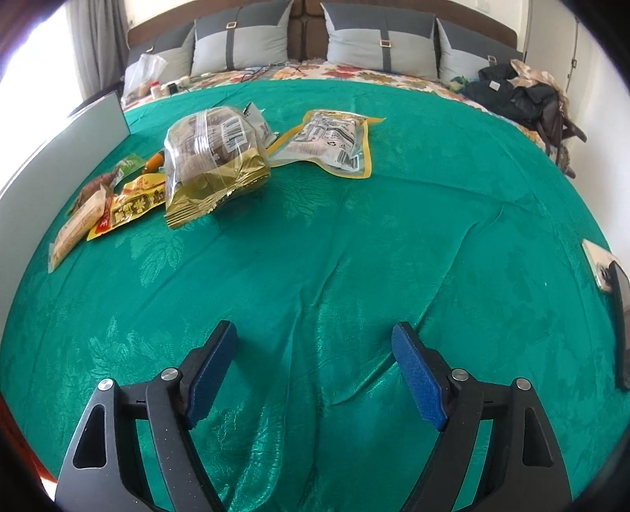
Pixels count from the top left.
Question: depth of the flat yellow-bordered pouch seen at column 335, row 138
Answer: 0.191 m

Question: In this image, is pixel column 510, row 192 over 0.47 m away from the camera?
Answer: no

Question: Taking pixel column 260, row 353 as the reference, how far behind it is pixel column 116, row 208 in depth?
Answer: 0.054 m

Question: How far away does pixel column 390, row 457 sit from the point where this was shot?
Answer: 0.080 m

Question: What is the distance between the camera and pixel column 483, row 238?
Answer: 0.154 m

